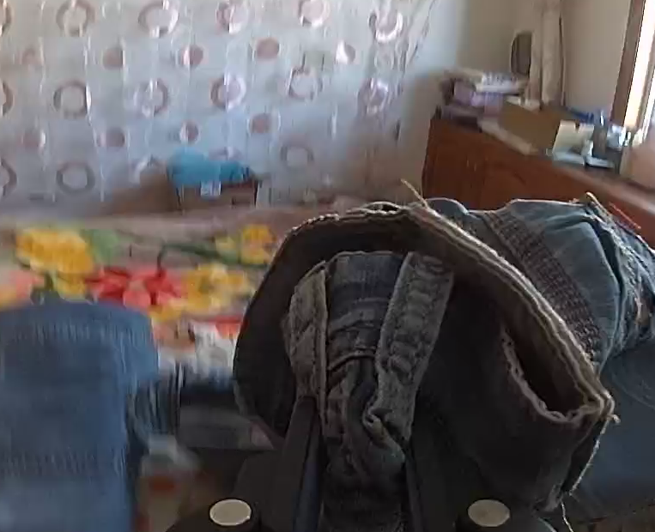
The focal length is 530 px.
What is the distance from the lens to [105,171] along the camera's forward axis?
1905mm

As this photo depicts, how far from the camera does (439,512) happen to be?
7.3 cm

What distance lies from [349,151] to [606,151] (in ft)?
3.48

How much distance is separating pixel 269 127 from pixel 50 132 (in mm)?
879

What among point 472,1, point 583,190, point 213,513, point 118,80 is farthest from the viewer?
point 472,1

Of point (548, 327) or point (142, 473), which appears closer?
point (548, 327)

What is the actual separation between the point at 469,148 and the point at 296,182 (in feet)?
2.42

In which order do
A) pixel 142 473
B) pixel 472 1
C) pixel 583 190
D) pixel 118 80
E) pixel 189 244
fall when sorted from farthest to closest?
pixel 472 1, pixel 118 80, pixel 583 190, pixel 189 244, pixel 142 473

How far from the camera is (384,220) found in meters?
0.11

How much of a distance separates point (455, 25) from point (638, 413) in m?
2.32

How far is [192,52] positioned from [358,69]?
0.68m

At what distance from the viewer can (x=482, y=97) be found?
2066 mm

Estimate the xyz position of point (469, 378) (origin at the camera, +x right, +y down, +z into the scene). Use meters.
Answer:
(0.029, 0.023, 0.103)

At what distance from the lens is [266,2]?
6.071 ft

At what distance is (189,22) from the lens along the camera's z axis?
1789 millimetres

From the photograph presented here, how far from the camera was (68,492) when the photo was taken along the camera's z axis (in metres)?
0.27

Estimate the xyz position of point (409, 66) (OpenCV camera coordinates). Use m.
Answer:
(0.347, -0.868, 2.162)

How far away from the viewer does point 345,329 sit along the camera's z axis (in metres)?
0.10

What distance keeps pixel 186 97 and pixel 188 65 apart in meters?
0.12

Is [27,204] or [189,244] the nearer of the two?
[189,244]

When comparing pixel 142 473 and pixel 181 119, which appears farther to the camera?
pixel 181 119

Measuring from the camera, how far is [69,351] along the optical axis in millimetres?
364

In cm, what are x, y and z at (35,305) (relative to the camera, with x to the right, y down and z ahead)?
(-24.5, 3.0, 39.4)
